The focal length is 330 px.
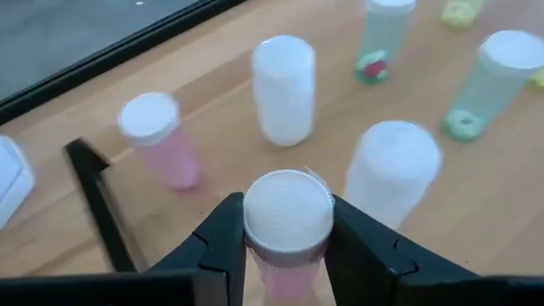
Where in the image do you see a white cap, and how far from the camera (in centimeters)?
[286, 216], 9.1 centimeters

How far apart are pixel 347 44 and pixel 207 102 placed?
218 millimetres

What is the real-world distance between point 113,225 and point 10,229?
11.08 inches

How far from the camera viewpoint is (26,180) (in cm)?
35.6

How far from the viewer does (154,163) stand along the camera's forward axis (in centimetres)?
16.8

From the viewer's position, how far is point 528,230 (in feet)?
0.575

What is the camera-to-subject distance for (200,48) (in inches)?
18.74

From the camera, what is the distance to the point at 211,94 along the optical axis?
427 millimetres

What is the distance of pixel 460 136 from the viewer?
203 millimetres

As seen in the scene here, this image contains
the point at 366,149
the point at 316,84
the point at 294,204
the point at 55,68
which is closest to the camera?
the point at 294,204

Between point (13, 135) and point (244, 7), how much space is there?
37.2 centimetres

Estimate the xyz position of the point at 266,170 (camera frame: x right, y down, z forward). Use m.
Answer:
(-0.003, 0.011, 0.201)

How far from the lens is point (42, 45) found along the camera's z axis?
1775mm

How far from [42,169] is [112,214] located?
296 mm

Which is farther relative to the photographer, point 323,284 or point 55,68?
point 55,68

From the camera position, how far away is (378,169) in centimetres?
13.2

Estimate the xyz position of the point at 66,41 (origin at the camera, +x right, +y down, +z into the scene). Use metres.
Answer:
(-1.151, -0.624, 1.791)

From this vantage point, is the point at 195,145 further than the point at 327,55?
No
